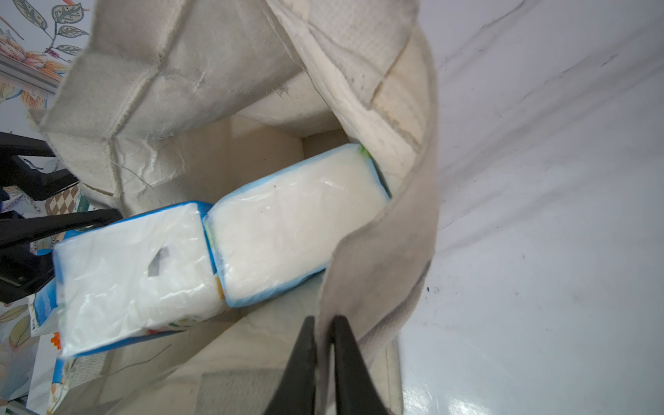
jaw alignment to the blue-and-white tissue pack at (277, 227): left 2.5 cm, then up 2.2 cm
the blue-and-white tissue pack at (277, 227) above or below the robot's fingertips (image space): above
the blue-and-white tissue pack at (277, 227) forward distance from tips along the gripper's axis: 3.9 cm
